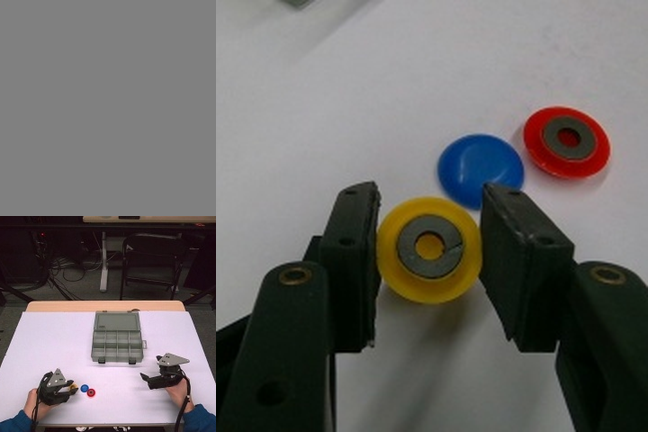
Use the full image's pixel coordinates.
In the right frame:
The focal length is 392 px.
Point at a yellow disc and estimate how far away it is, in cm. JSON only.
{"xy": [431, 249], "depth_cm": 9.5}
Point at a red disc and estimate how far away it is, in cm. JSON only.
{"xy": [565, 143], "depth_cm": 13.2}
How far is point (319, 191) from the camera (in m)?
0.135
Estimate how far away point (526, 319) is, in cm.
8.0
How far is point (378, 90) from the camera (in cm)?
15.3
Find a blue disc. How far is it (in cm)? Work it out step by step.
Pixel: (481, 172)
Endpoints: (444, 188), (513, 150)
Span in the image = √((513 - 444)² + (188 - 150)²) = 79 px
Actual span ≈ 2.7 cm
Depth = focal length · actual span / span in the image = 392 · 2.7 / 79 = 13.4 cm
